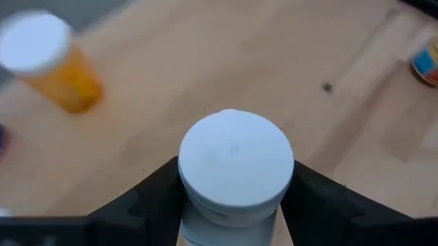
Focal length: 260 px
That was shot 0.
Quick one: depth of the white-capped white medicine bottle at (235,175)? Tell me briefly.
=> Depth: 82 millimeters.
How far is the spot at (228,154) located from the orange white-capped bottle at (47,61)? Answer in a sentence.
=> They're about 126 millimeters apart.
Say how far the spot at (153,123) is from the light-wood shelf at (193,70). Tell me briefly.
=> Somewhere around 59 millimeters.
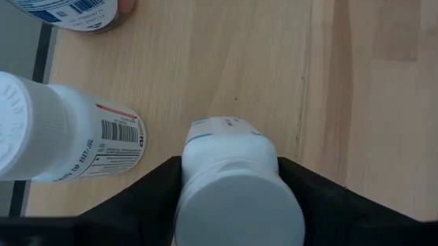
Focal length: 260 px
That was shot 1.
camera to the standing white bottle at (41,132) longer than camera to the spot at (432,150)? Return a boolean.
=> false
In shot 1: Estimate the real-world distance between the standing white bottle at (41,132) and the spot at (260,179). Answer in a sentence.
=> It's about 84 millimeters.
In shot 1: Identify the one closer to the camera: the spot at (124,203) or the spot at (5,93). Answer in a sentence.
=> The spot at (124,203) sits closer.
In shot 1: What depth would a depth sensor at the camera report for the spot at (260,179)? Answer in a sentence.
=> It's 71 millimeters away.
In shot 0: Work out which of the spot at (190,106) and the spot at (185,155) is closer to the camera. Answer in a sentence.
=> It's the spot at (185,155).
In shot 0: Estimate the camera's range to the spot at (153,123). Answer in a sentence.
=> It's 202 millimeters away.
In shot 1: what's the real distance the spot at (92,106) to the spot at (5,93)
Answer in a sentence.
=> I get 37 millimeters.
